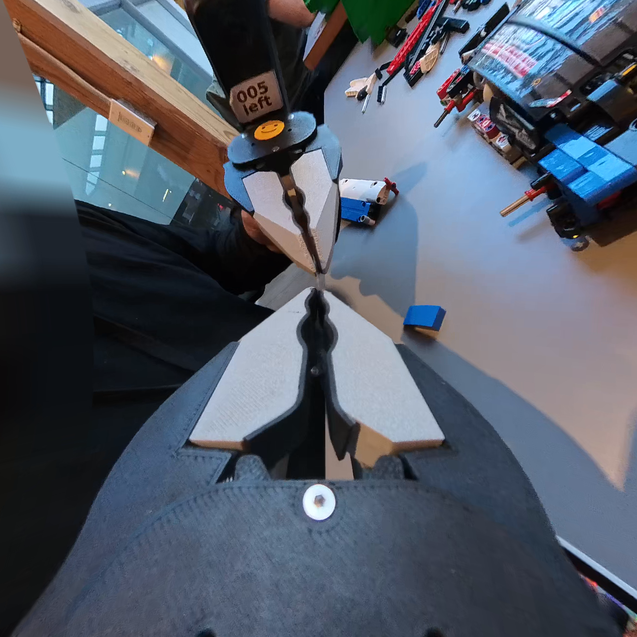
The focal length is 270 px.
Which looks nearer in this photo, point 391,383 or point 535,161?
point 391,383

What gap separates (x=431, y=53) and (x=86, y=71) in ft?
3.30

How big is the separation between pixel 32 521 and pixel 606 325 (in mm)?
360

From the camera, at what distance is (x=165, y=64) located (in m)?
3.40

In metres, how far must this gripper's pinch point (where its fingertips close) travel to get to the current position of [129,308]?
0.24

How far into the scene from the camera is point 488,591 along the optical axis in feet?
0.13

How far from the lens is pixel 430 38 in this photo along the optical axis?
14.25 inches

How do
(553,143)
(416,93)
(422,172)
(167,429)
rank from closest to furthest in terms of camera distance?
(167,429) → (553,143) → (422,172) → (416,93)

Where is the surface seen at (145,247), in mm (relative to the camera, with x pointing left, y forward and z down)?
(225, 347, -93)

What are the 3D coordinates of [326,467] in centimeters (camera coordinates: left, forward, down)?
(-0.7, 22.5, 12.6)

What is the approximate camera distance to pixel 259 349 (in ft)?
0.31

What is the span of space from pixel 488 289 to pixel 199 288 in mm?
322

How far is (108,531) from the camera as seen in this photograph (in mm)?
49

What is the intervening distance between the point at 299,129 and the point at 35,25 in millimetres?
1080

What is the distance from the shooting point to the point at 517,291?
16.3 cm

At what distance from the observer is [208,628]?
37 mm

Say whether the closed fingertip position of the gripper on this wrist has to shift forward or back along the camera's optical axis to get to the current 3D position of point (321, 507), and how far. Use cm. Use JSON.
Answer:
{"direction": "back", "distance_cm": 10.0}

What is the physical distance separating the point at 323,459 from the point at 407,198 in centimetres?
27.2

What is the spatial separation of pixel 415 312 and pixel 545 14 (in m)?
0.17

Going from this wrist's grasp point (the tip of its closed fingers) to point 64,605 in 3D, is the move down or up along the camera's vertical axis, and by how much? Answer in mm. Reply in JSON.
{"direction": "down", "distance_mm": 58}

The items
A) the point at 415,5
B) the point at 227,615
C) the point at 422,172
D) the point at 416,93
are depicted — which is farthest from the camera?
the point at 415,5

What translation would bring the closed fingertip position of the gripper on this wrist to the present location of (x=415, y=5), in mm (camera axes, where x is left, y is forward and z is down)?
(-168, 311, -530)

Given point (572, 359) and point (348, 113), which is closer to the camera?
point (572, 359)

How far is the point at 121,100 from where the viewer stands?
82.4 centimetres

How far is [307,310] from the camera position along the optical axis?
0.378ft

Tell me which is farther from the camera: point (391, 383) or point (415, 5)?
point (415, 5)

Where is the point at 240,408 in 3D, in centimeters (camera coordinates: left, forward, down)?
(2.1, 7.2, 2.4)
